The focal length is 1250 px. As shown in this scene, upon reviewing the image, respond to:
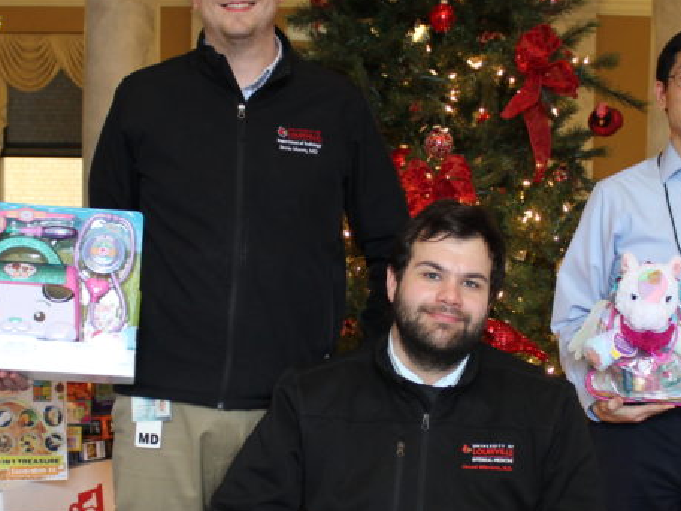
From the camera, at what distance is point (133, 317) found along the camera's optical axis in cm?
250

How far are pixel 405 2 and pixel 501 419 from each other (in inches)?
84.3

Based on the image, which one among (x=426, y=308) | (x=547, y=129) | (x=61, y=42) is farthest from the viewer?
(x=61, y=42)

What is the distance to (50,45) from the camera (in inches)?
527

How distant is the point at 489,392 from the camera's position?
2.41 m

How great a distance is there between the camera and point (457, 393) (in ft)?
7.88

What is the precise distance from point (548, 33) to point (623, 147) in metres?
9.13

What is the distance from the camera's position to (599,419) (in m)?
2.84

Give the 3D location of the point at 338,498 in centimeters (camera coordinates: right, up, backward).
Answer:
(0, -46, -237)

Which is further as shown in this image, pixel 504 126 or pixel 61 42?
pixel 61 42

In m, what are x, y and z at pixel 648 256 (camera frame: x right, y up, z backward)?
(0.71, 0.00, -2.85)

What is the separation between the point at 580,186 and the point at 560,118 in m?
0.24

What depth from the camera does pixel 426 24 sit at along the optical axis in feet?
13.7

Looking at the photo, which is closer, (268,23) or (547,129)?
(268,23)

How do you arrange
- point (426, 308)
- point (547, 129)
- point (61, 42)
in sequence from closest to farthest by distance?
point (426, 308) < point (547, 129) < point (61, 42)

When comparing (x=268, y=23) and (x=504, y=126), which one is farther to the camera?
(x=504, y=126)

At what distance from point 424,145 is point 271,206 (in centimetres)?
166

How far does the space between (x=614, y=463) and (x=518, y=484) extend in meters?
0.53

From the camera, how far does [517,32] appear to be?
4189 mm

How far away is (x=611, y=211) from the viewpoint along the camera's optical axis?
115 inches

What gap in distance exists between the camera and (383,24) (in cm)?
420

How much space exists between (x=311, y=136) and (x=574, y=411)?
0.78 metres

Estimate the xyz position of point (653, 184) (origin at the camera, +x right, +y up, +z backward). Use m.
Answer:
(0.73, 0.17, -2.91)
